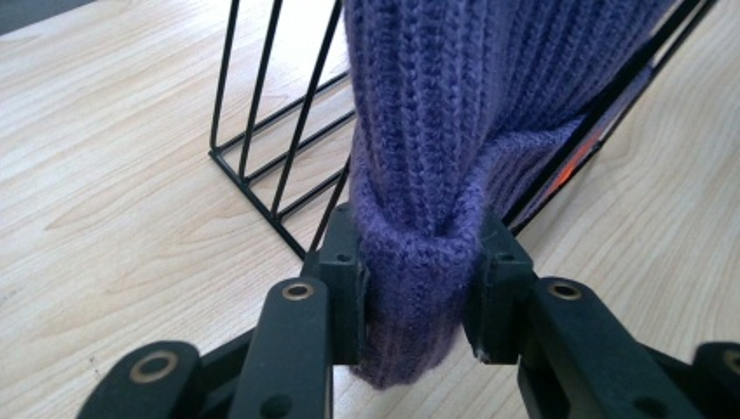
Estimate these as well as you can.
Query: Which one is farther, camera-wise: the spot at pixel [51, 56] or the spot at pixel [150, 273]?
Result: The spot at pixel [51, 56].
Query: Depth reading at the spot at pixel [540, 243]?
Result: Approximately 210 mm.
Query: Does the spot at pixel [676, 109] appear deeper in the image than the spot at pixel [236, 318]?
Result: Yes.
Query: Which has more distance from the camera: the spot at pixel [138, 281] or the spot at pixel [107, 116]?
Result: The spot at pixel [107, 116].
